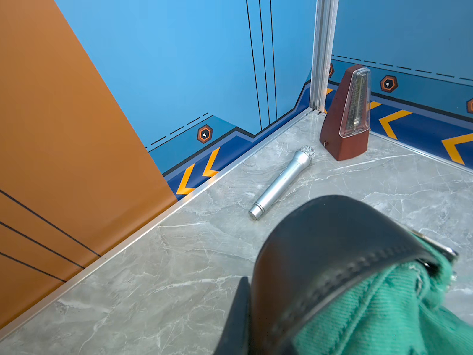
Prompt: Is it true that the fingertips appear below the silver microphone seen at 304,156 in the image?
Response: Yes.

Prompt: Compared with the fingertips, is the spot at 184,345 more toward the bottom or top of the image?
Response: The spot at 184,345 is closer to the bottom edge than the fingertips.

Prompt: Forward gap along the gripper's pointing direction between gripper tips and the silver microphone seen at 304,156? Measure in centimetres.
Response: Close to 41.0 centimetres.

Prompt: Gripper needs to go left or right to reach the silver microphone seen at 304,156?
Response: My answer: right.

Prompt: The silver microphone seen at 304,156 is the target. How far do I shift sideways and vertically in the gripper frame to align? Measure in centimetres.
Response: It's 12.4 centimetres to the right and 10.3 centimetres down.

